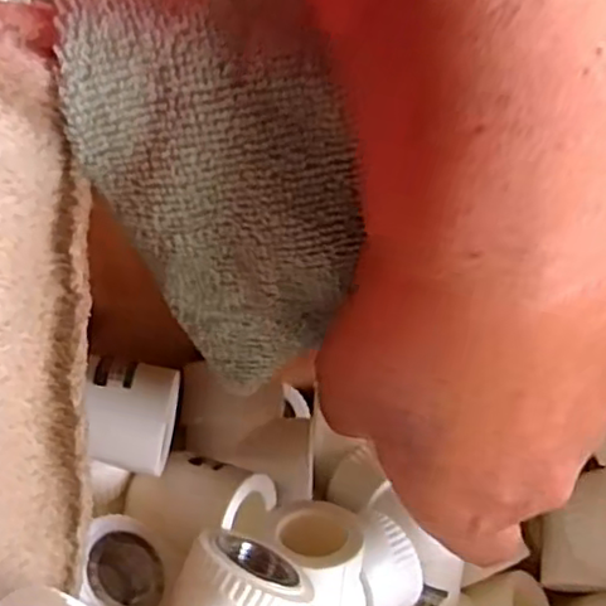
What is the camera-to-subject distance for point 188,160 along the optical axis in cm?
18.0

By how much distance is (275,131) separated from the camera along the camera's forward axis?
181 millimetres

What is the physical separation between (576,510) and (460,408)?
0.578 ft

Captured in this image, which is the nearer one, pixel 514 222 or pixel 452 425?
pixel 514 222

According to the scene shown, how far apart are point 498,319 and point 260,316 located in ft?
0.225

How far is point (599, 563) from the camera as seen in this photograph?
0.327 m

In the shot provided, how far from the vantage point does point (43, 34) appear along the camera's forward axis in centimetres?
17.4

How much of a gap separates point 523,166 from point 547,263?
18 mm

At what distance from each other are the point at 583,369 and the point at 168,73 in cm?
10.9

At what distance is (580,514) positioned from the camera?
0.326 metres

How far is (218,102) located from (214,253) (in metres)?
0.037

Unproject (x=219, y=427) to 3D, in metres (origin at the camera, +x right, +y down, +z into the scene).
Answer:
(-0.032, 0.048, 0.306)

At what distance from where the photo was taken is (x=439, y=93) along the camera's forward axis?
0.485 feet

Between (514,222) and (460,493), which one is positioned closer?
(514,222)

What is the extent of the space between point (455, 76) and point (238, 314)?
0.281 ft

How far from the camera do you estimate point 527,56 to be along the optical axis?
14.8cm

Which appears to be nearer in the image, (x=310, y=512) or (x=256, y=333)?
(x=256, y=333)

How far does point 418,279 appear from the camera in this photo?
16.0cm

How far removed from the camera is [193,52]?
0.574ft

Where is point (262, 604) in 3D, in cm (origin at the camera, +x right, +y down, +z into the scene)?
(-1.1, 8.5, 22.0)

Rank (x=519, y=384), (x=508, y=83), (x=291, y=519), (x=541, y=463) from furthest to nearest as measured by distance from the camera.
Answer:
(x=291, y=519) → (x=541, y=463) → (x=519, y=384) → (x=508, y=83)

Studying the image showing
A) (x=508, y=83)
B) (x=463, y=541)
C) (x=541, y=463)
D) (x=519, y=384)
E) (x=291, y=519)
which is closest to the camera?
(x=508, y=83)

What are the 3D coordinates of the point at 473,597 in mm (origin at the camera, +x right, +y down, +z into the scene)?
(73, 126, 340)
